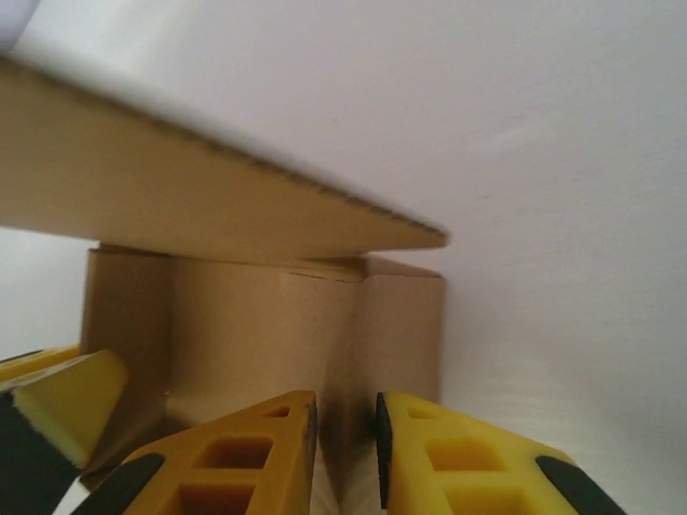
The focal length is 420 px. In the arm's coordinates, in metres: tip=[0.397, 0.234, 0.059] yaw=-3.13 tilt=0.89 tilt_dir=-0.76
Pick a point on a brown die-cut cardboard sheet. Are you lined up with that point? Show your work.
Brown die-cut cardboard sheet: at (259, 332)
Spot straight below the gripper: (350, 416)
Gap right in the image ≈ -0.070 m
Gap up in the image ≈ 0.015 m
Image right, in the arm's axes = (cos(yaw), sin(yaw)) = (cos(-3.13), sin(-3.13)) = (-1.000, -0.012)
Image up, in the arm's axes = (-sin(yaw), cos(yaw)) = (0.012, -1.000)
Move = gap right · image right + gap up · image up = -0.070 · (-1.000, -0.012) + 0.015 · (0.012, -1.000) = (0.070, -0.014) m
Goal = tip + move = (0.397, 0.234) + (0.070, -0.014) = (0.467, 0.220) m
Length of the move = √(0.070² + (-0.014)²) = 0.071 m
Lined up (within 0.02 m)? 0.071 ≥ 0.02, so no
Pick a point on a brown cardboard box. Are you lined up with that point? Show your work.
Brown cardboard box: at (249, 297)
Spot straight below the gripper: (350, 416)
Gap right in the image ≈ -0.076 m
Gap up in the image ≈ 0.029 m
Image right, in the arm's axes = (cos(yaw), sin(yaw)) = (cos(-3.13), sin(-3.13)) = (-1.000, -0.012)
Image up, in the arm's axes = (-sin(yaw), cos(yaw)) = (0.012, -1.000)
Move = gap right · image right + gap up · image up = -0.076 · (-1.000, -0.012) + 0.029 · (0.012, -1.000) = (0.076, -0.028) m
Goal = tip + move = (0.397, 0.234) + (0.076, -0.028) = (0.473, 0.206) m
Length of the move = √(0.076² + (-0.028)²) = 0.081 m
Lined up (within 0.02 m)? 0.081 ≥ 0.02, so no
